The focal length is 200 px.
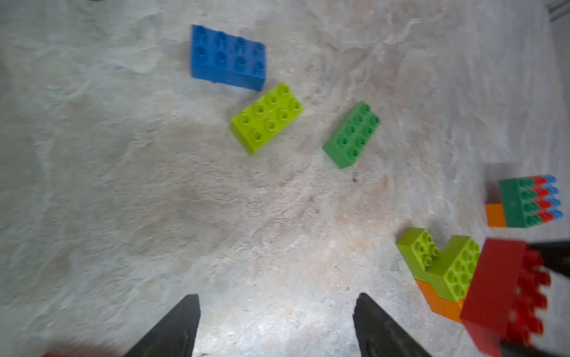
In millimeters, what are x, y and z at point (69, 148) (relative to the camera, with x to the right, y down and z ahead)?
(-145, -26, 139)

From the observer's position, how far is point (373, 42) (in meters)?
0.25

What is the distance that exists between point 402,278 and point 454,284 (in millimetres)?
45

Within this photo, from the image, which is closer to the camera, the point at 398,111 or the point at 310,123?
the point at 310,123

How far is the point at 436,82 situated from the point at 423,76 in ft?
0.09

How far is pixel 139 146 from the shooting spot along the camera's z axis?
15.4cm

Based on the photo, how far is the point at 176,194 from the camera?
0.16 m

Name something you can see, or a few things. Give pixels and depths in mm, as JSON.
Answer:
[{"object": "green brick", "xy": [351, 134], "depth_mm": 199}]

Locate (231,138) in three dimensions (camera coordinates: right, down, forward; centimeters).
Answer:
(-4.1, -4.0, 17.8)

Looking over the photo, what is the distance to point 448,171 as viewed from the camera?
27.0 cm

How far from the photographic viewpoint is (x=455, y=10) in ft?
1.05

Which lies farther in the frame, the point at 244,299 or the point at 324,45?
the point at 324,45

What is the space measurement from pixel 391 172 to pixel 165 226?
241 mm

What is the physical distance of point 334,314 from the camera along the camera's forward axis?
19.1cm

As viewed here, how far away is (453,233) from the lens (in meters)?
0.26

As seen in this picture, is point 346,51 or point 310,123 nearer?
point 310,123

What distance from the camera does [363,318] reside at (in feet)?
0.27

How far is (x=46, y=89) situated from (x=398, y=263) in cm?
34.2
